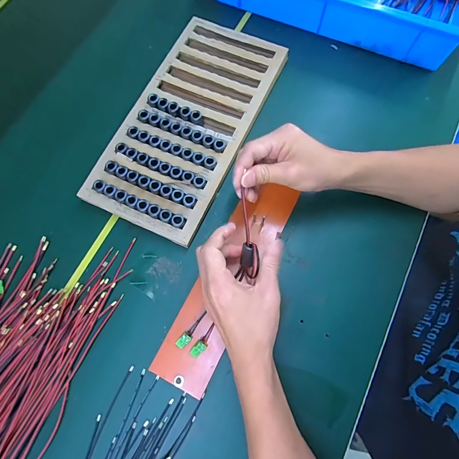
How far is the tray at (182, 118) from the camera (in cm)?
45.1
